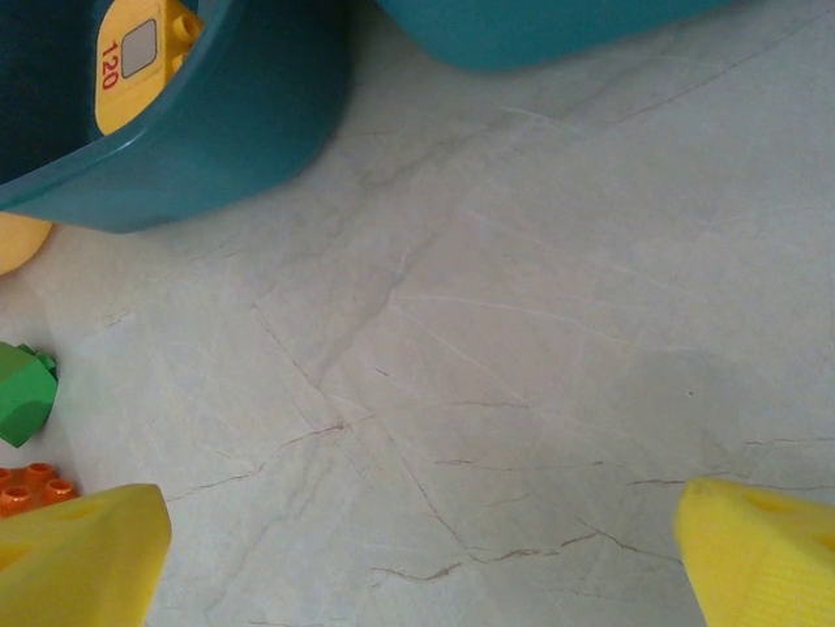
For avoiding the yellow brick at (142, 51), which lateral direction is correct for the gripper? right
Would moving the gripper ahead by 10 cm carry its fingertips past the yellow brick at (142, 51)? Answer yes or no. No
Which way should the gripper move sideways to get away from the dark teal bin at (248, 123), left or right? right
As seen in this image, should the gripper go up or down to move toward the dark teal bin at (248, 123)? up
